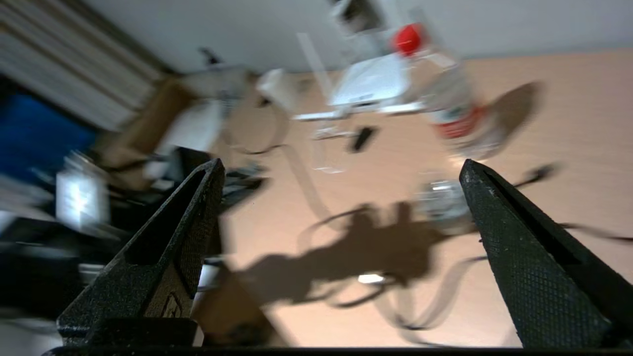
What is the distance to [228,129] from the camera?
1.126 m

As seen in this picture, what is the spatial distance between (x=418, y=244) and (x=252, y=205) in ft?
1.425

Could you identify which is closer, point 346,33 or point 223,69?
point 346,33

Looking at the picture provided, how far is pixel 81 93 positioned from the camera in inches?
77.37

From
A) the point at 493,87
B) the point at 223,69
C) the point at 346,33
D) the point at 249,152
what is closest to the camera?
the point at 493,87

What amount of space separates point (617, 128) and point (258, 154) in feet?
2.358

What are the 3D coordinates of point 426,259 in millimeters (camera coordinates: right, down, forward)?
(137, 101, 405)

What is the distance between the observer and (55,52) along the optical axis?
5.985 feet

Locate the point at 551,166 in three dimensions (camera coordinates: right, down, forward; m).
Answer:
(0.267, -0.015, 0.365)

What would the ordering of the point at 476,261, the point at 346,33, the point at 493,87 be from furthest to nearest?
the point at 346,33, the point at 493,87, the point at 476,261

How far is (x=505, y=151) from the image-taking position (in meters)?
0.411

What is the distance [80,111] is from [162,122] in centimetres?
50.3

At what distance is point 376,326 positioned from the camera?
1.319 feet

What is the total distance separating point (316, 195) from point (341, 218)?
9.5 centimetres

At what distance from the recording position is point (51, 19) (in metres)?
1.742

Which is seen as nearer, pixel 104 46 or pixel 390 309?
pixel 390 309

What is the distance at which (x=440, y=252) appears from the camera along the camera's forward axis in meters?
0.398

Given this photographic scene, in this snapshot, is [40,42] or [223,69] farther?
[40,42]

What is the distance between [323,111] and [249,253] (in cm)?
36.4

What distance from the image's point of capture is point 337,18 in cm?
61.7

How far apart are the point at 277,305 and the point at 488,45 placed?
0.548 m

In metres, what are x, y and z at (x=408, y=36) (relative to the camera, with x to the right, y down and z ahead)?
(0.094, -0.150, 0.334)

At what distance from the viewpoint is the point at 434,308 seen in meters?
0.368
